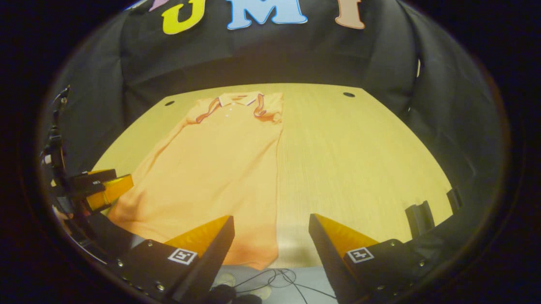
1. So how far away from us is the table seen at (358, 169) in this picture? Roughly is fine.
27cm
2. What's the camera depth reading for the spot at pixel (306, 78)? Roughly is fine.
65cm
3. When you look at this photo, can you tell me which of the two, the spot at pixel (208, 246) or the shirt seen at (218, 169), is positioned farther away from the camera that took it?
the shirt seen at (218, 169)
